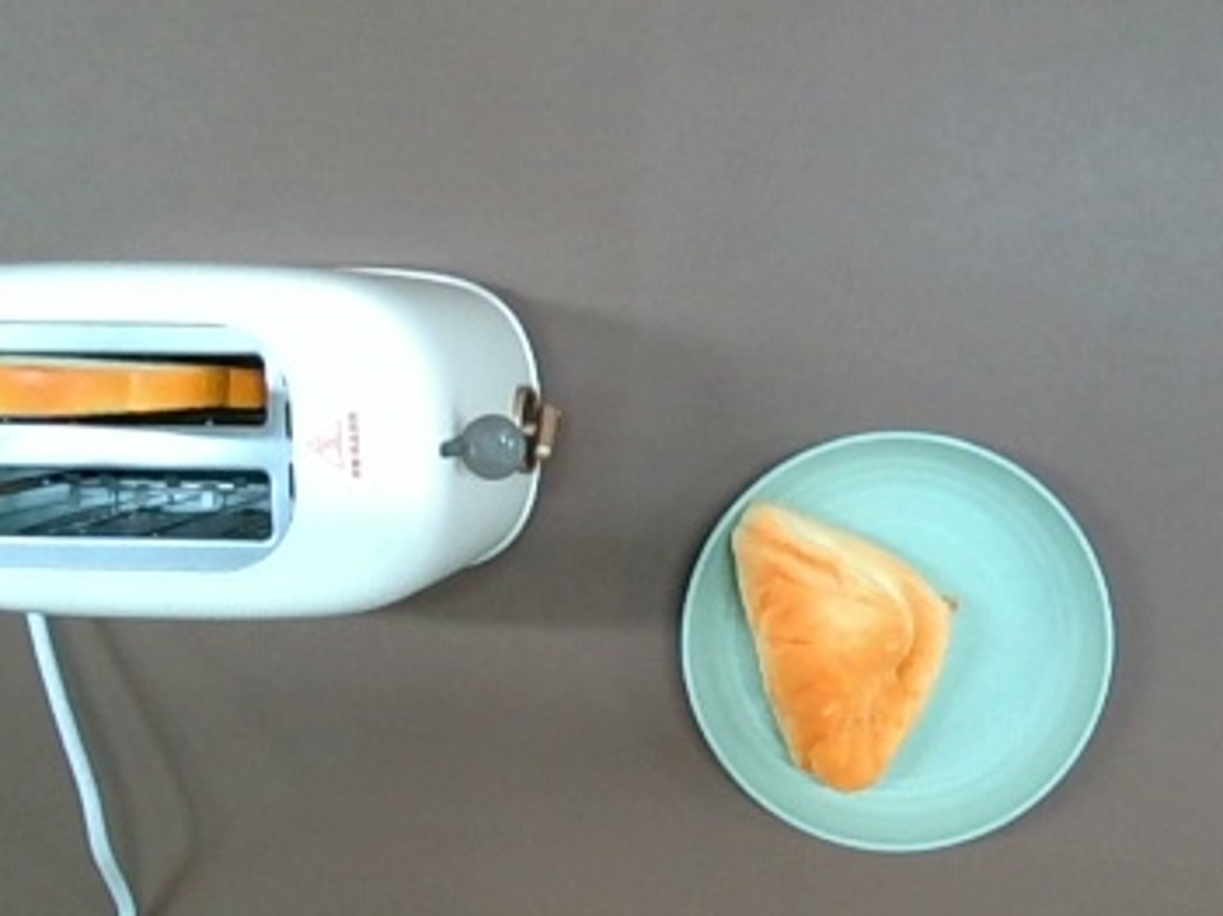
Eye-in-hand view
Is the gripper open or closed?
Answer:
Can't tell; no gripper is visible.
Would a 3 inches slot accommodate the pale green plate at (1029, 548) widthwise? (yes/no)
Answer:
No
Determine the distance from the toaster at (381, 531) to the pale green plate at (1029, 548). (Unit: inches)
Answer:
11.5 inches
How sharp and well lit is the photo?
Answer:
The photo is brightly lit but a little soft and grainy, so fine details are not crisp.
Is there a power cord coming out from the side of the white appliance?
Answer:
Yes, a pale cord runs from its side down to the bottom edge of the photo.
